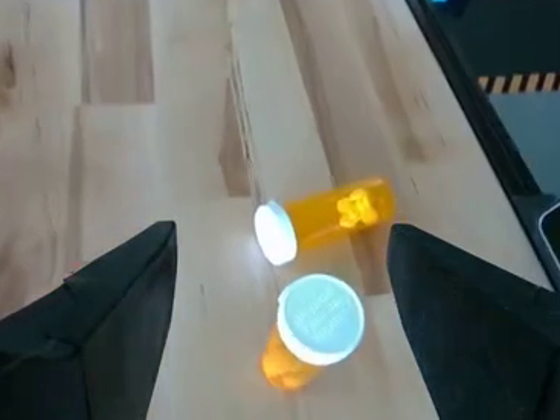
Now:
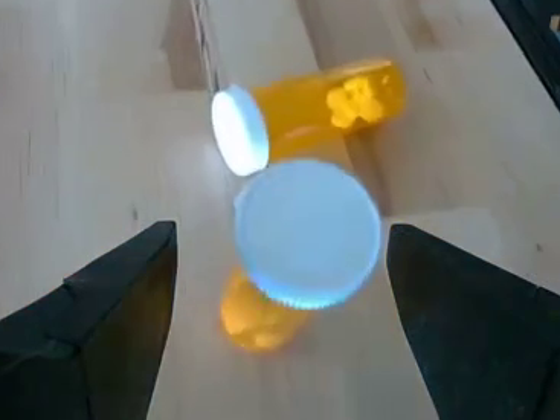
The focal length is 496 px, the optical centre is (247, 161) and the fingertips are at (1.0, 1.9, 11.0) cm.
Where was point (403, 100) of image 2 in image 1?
[392, 207]
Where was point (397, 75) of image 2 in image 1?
[388, 189]
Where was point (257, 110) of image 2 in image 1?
[287, 218]
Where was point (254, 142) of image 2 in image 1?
[285, 241]
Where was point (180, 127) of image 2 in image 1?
[232, 225]
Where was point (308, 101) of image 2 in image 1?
[324, 210]
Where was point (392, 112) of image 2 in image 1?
[384, 217]
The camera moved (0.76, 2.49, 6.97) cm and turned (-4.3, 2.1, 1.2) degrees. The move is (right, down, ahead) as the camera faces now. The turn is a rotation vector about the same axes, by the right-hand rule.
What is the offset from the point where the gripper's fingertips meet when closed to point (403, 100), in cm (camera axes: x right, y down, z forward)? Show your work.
Match in image 1: (392, 207)
Lens distortion: small
With the camera's turn undone = (392, 207) rotated by (4.3, -2.1, -1.2) degrees = (372, 167)
Parallax in y = 167 − 100 = 67 px
Pixels from centre = 167 − 161 = 6 px
Depth = (focal length × move down − pixels from centre × move ahead) / parallax = (496 × 2.49 − 6 × 6.97) / 67 = (1235.04 − 41.82) / 67 = 1193.22 / 67 = 17.8 cm
Right of the camera = (x − centre x) × depth / focal length = (403 − 247) × 17.8 / 496 = 5.6 cm
Down from the camera = (y − centre y) × depth / focal length = (100 − 161) × 17.8 / 496 = -2.2 cm
From the fingertips = (right, down, depth) − fingertips = (5.6, -2.2, 17.8) − (1.0, 1.9, 11.0) = (4.6, -4.1, 6.8) cm
Would closing now pinch that exact spot? no
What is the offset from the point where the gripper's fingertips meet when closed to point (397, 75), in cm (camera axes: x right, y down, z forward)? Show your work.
Match in image 1: (388, 189)
Lens distortion: small
With the camera's turn undone = (388, 189) rotated by (4.3, -2.1, -1.2) degrees = (369, 149)
Parallax in y = 149 − 75 = 74 px
Pixels from centre = 149 − 161 = -12 px
Depth = (focal length × move down − pixels from centre × move ahead) / parallax = (496 × 2.49 − (-12) × 6.97) / 74 = (1235.04 − (-83.64)) / 74 = 1318.68 / 74 = 17.8 cm
Right of the camera = (x − centre x) × depth / focal length = (397 − 247) × 17.8 / 496 = 5.4 cm
Down from the camera = (y − centre y) × depth / focal length = (75 − 161) × 17.8 / 496 = -3.1 cm
From the fingertips = (right, down, depth) − fingertips = (5.4, -3.1, 17.8) − (1.0, 1.9, 11.0) = (4.4, -5.0, 6.8) cm
Would closing now pinch that exact spot? no
